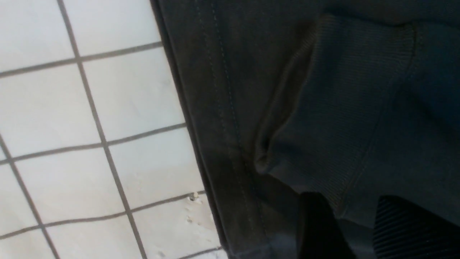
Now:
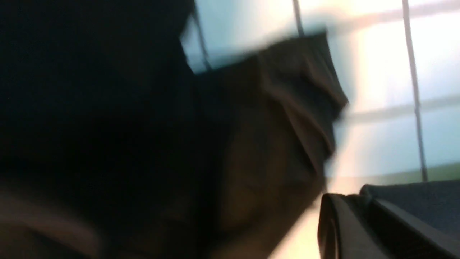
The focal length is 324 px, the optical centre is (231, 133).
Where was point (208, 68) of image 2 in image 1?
out of view
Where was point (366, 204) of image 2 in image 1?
on the gripper
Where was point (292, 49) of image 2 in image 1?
out of view
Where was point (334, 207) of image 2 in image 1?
on the gripper
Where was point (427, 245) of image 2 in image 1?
on the gripper
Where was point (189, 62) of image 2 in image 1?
out of view
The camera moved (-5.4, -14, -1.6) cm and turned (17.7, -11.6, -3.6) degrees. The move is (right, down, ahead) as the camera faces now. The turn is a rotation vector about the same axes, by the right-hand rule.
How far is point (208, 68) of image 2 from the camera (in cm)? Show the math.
In image 1: out of view, so can't triangulate
Depth by eye ≈ 16.5 cm
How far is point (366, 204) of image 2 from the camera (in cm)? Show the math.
In image 1: it moves with the camera, so can't triangulate
Depth by eye ≈ 10.6 cm
